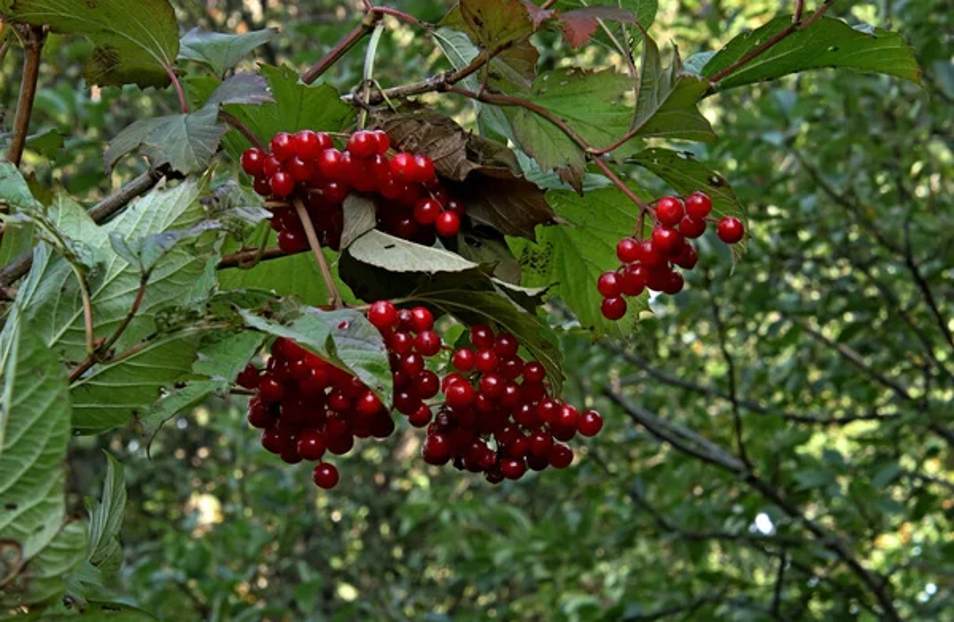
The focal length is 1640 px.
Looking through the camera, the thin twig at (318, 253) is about 564 mm away.
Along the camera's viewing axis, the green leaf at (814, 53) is 628 mm out.
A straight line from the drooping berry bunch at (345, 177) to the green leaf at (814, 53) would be 191 mm long.
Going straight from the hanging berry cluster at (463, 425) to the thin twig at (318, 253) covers 92 mm.
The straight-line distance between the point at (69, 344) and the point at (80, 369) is 16 mm.
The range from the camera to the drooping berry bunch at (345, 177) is 573 mm.
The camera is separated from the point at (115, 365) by 541 mm.
